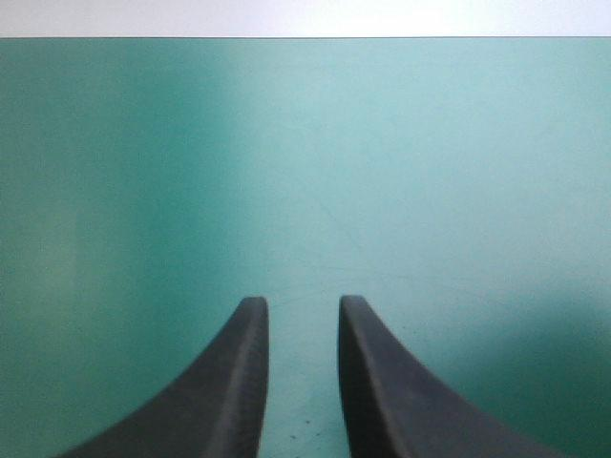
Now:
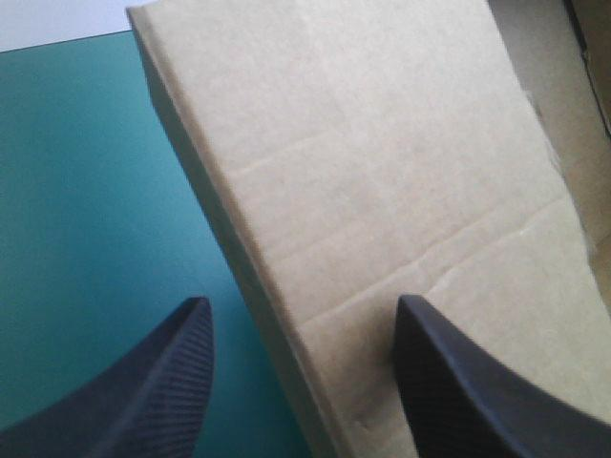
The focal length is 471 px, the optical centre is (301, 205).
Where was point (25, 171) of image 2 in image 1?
[204, 126]
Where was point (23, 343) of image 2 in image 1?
[175, 265]
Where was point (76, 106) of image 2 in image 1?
[256, 86]
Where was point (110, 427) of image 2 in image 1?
on the gripper
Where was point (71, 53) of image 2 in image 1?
[258, 48]
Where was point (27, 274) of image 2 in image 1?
[190, 207]
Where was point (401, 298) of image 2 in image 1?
on the gripper
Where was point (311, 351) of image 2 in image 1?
out of view
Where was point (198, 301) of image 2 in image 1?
on the gripper
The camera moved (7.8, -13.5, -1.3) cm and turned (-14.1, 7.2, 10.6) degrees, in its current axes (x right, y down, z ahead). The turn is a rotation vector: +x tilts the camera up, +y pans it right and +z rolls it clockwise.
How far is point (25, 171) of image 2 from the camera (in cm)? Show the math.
In image 1: (204, 126)
Lens distortion: small
Corrected for the turn = (204, 126) rotated by (14.1, -7.2, -10.6) degrees = (105, 22)
Parallax in y = 22 - 171 = -149 px
Pixels from centre = 22 - 205 = -183 px
Depth = (focal length * move down - pixels from centre * move ahead) / parallax = (471 * (-13.5) - (-183) * (-1.3)) / (-149) = (-6358.5 - 237.9) / (-149) = -6596.4 / (-149) = 44.3 cm
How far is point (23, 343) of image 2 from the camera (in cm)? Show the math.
In image 1: (175, 265)
Lens distortion: small
Corrected for the turn = (175, 265) rotated by (14.1, -7.2, -10.6) degrees = (113, 178)
Parallax in y = 178 - 343 = -165 px
Pixels from centre = 178 - 205 = -27 px
Depth = (focal length * move down - pixels from centre * move ahead) / parallax = (471 * (-13.5) - (-27) * (-1.3)) / (-165) = (-6358.5 - 35.1) / (-165) = -6393.6 / (-165) = 38.7 cm
